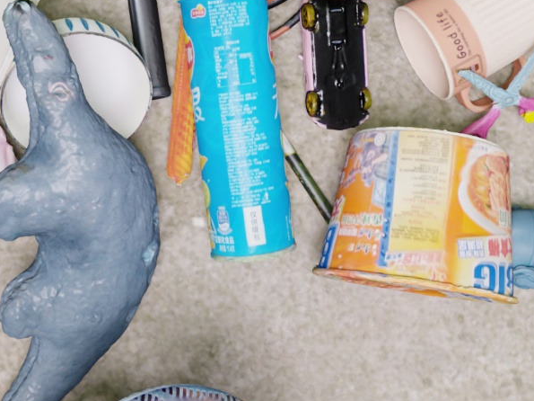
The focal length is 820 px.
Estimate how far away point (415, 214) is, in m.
0.57
